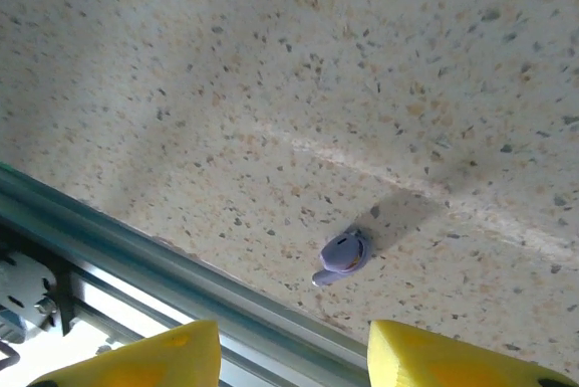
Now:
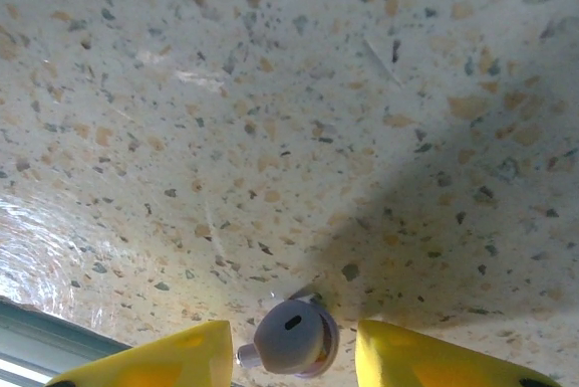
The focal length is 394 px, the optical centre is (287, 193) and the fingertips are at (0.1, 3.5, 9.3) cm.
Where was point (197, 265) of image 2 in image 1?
[291, 215]
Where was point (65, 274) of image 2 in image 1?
[218, 228]
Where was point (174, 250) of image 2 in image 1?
[279, 205]
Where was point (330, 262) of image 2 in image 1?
[363, 206]
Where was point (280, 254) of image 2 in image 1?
[336, 203]
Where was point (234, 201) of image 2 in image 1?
[311, 170]
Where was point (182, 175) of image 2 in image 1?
[286, 157]
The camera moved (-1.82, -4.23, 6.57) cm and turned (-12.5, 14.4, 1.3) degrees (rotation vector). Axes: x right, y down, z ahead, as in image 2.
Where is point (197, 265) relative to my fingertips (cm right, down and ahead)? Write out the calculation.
Same point in image 1: (291, 215)
Lens distortion: small
Corrected for the turn = (291, 215) rotated by (12.5, -14.4, -1.3) degrees = (189, 128)
Shift in y = 128 - 265 = -137 px
Pixels from centre = 128 - 193 = -65 px
Depth = (focal length * move down - pixels from centre * move ahead) / shift = (394 * (-4.23) - (-65) * 6.57) / (-137) = (-1666.62 - (-427.05)) / (-137) = -1239.57 / (-137) = 9.0 cm
Right of the camera = (x - centre x) * depth / focal length = (197 - 287) * 9.0 / 394 = -2.1 cm
Down from the camera = (y - centre y) * depth / focal length = (265 - 193) * 9.0 / 394 = 1.6 cm
Offset = (right, down, depth) - fingertips = (-2.1, 1.6, 9.0) - (0.1, 3.5, 9.3) = (-2.2, -1.9, -0.3) cm
Would closing now pinch that exact spot? maybe
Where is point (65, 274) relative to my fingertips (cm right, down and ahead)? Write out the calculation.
Same point in image 1: (218, 228)
Lens distortion: small
Corrected for the turn = (218, 228) rotated by (12.5, -14.4, -1.3) degrees = (108, 143)
Shift in y = 143 - 274 = -131 px
Pixels from centre = 143 - 193 = -50 px
Depth = (focal length * move down - pixels from centre * move ahead) / shift = (394 * (-4.23) - (-50) * 6.57) / (-131) = (-1666.62 - (-328.5)) / (-131) = -1338.12 / (-131) = 10.2 cm
Right of the camera = (x - centre x) * depth / focal length = (65 - 287) * 10.2 / 394 = -5.7 cm
Down from the camera = (y - centre y) * depth / focal length = (274 - 193) * 10.2 / 394 = 2.1 cm
Offset = (right, down, depth) - fingertips = (-5.7, 2.1, 10.2) - (0.1, 3.5, 9.3) = (-5.8, -1.4, 0.9) cm
Would closing now pinch that exact spot? no
